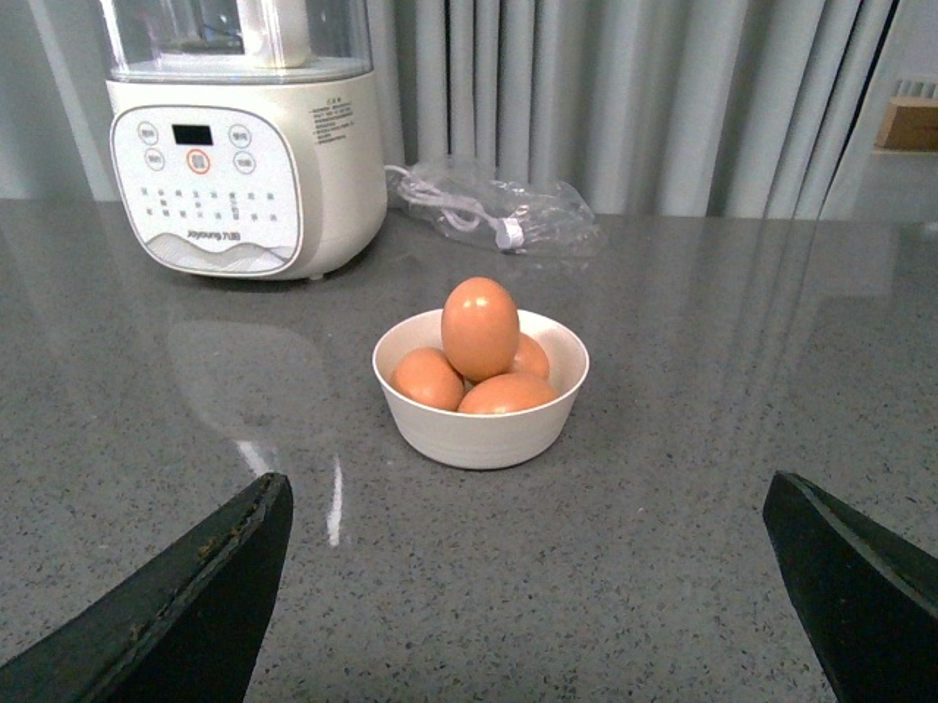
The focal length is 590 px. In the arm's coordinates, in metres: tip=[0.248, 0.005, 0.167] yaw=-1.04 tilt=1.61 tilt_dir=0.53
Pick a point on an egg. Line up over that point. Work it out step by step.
Egg: at (482, 330)
Spot straight below the gripper: below the image
Error right in the image ≈ -0.004 m
Error up in the image ≈ 0.198 m
Image right, in the arm's axes = (cos(yaw), sin(yaw)) = (cos(-1.04), sin(-1.04)) = (0.506, -0.862)
Image up, in the arm's axes = (-sin(yaw), cos(yaw)) = (0.862, 0.506)
Move = error right · image right + error up · image up = -0.004 · (0.506, -0.862) + 0.198 · (0.862, 0.506) = (0.169, 0.104) m
New position = tip + move = (0.248, 0.005) + (0.169, 0.104) = (0.417, 0.109) m
Distance to move = √(0.169² + 0.104²) = 0.198 m
Lined up before moving (within 0.02 m)? 0.198 ≥ 0.02, so no
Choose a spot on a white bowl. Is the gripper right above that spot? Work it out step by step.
White bowl: at (482, 431)
Spot straight below the gripper: below the image
Error right in the image ≈ -0.005 m
Error up in the image ≈ 0.155 m
Image right, in the arm's axes = (cos(yaw), sin(yaw)) = (cos(-1.04), sin(-1.04)) = (0.506, -0.862)
Image up, in the arm's axes = (-sin(yaw), cos(yaw)) = (0.862, 0.506)
Move = error right · image right + error up · image up = -0.005 · (0.506, -0.862) + 0.155 · (0.862, 0.506) = (0.131, 0.083) m
New position = tip + move = (0.248, 0.005) + (0.131, 0.083) = (0.379, 0.088) m
Distance to move = √(0.131² + 0.083²) = 0.155 m
Lined up (within 0.02 m)? 0.155 ≥ 0.02, so no
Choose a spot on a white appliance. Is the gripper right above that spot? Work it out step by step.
White appliance: at (242, 176)
Spot straight below the gripper: below the image
Error right in the image ≈ -0.183 m
Error up in the image ≈ 0.373 m
Image right, in the arm's axes = (cos(yaw), sin(yaw)) = (cos(-1.04), sin(-1.04)) = (0.506, -0.862)
Image up, in the arm's axes = (-sin(yaw), cos(yaw)) = (0.862, 0.506)
Move = error right · image right + error up · image up = -0.183 · (0.506, -0.862) + 0.373 · (0.862, 0.506) = (0.229, 0.346) m
New position = tip + move = (0.248, 0.005) + (0.229, 0.346) = (0.477, 0.351) m
Distance to move = √(0.229² + 0.346²) = 0.415 m
Lined up (within 0.02 m)? 0.415 ≥ 0.02, so no
